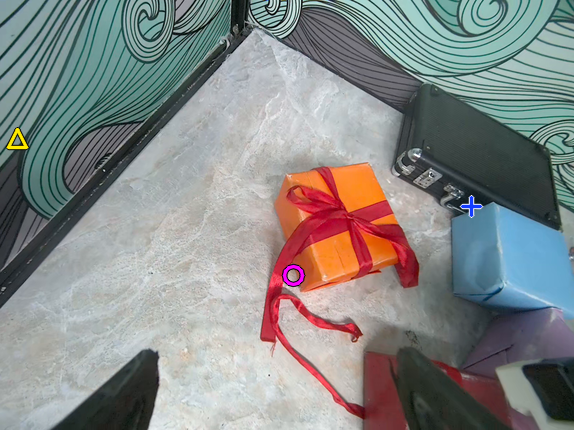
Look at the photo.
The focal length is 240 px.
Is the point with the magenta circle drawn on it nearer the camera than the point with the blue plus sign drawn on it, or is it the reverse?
the point with the magenta circle drawn on it
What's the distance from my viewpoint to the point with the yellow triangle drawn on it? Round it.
25 cm
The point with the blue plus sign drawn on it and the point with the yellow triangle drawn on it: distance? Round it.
65 cm
